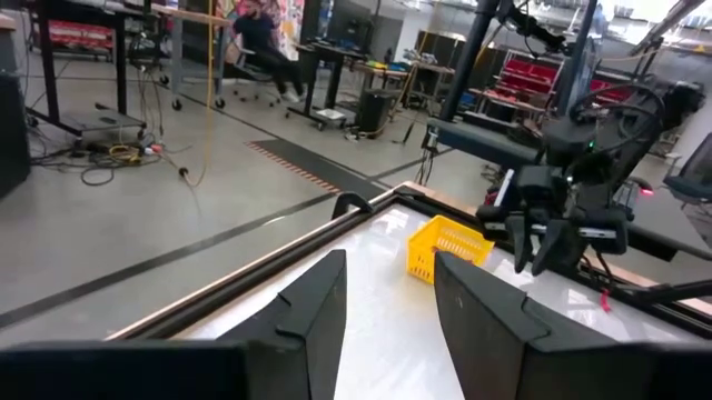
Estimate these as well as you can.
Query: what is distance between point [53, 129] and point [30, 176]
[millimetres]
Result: 791 mm
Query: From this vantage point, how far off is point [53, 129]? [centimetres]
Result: 268.8 cm
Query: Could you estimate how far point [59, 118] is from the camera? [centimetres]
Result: 259.4 cm
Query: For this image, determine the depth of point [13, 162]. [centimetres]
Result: 194.8 cm
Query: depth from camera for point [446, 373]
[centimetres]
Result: 40.5 cm
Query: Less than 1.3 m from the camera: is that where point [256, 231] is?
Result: Nope
